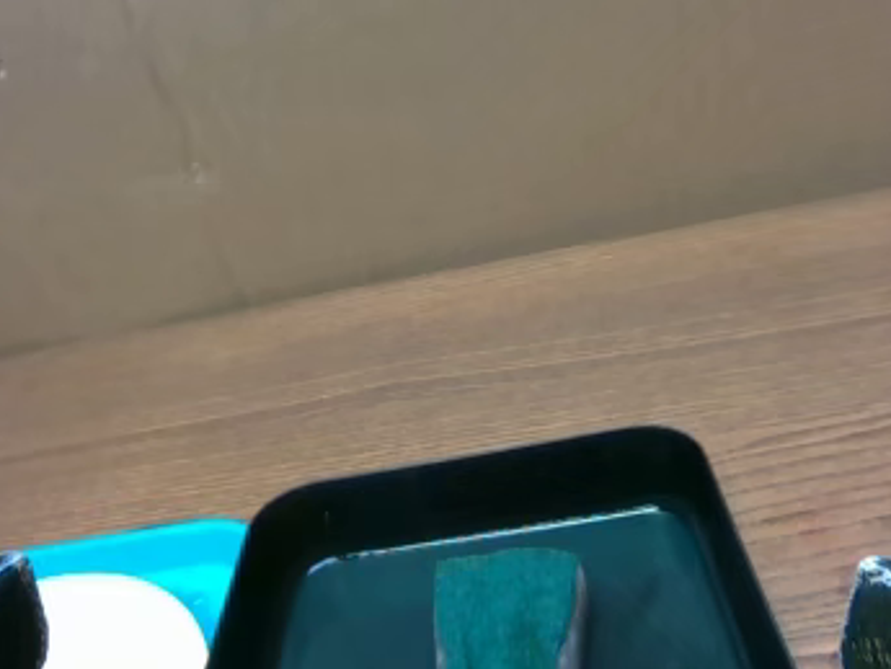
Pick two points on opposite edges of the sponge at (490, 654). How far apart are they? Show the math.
Real size: about 4.6 cm
Edge pixels: (436, 654), (571, 656)
Size in the image = sqrt((571 - 436)^2 + (656 - 654)^2) = 135 px
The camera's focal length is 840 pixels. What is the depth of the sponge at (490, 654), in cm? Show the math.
Depth = focal length * real size / size in the image = 840 * 4.6 / 135 = 28.6 cm
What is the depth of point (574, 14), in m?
0.548
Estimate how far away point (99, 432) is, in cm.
53.3
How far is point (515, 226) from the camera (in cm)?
62.2
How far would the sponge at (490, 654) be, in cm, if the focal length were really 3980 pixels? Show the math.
Depth = focal length * real size / size in the image = 3980 * 4.6 / 135 = 135.6 cm
